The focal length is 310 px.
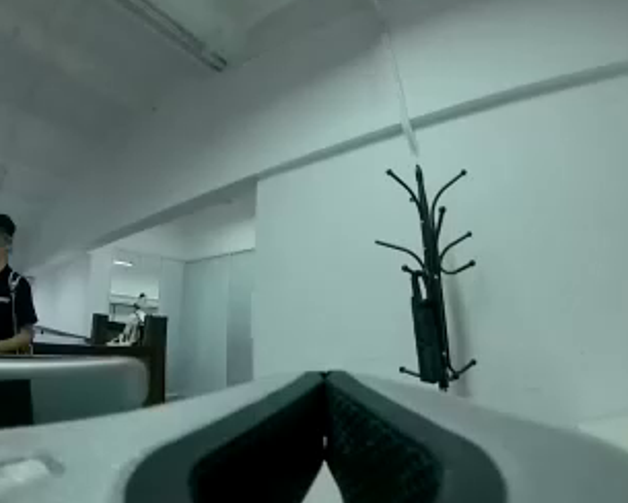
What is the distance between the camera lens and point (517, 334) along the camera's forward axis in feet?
3.629

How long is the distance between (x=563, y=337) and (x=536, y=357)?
132 mm

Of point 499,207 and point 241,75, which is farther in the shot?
point 241,75

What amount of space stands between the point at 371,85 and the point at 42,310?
7588 mm

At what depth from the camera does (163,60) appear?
2753 mm

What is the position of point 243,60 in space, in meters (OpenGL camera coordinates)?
(-0.664, 1.738, -2.511)

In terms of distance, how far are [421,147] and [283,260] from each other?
1007 mm

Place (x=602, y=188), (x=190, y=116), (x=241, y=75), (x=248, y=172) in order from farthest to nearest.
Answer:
(x=190, y=116) → (x=241, y=75) → (x=248, y=172) → (x=602, y=188)

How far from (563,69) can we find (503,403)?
5.017 ft

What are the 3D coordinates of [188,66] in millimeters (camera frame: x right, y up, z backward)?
(-1377, 1946, -2868)

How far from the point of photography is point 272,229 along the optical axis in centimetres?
194.0

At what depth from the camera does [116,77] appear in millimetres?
2879

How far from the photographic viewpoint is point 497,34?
1275mm

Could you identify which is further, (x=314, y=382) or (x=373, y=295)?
(x=373, y=295)

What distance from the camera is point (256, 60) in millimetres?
2407

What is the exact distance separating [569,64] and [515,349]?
1.337m

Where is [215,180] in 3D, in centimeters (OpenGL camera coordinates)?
(-77.4, 54.2, -232.2)

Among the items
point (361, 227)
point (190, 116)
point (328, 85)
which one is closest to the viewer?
point (361, 227)

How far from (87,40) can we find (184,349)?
4838 mm

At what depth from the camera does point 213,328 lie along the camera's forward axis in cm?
501.5

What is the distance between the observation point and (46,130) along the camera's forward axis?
11.422ft

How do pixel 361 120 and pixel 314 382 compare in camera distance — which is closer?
pixel 314 382

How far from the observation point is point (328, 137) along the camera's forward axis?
5.846 ft
